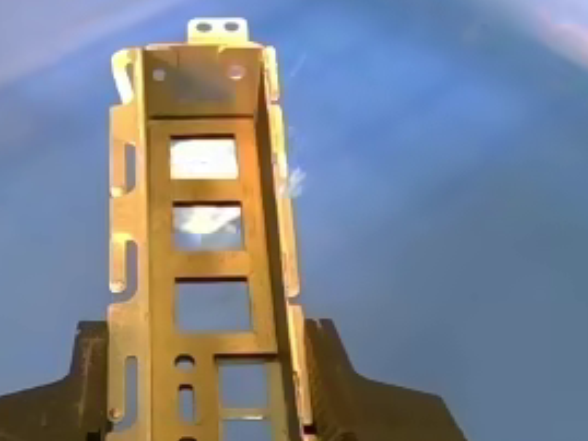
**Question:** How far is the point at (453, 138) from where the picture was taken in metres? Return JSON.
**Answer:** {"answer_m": 0.309}

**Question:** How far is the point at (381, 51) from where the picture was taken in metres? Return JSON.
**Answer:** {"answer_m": 0.338}

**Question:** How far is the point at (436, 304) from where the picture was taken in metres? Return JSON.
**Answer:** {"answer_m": 0.258}

